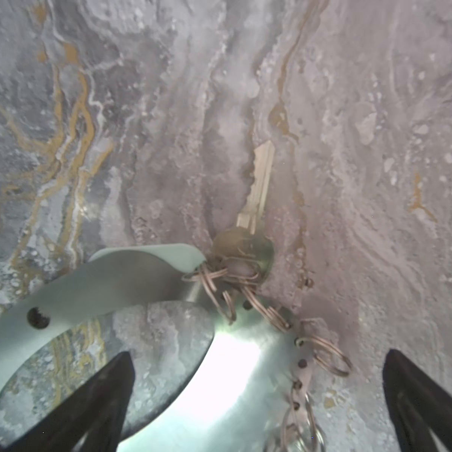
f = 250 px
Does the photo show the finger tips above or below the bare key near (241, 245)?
Below.

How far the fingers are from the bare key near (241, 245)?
0.042 metres.

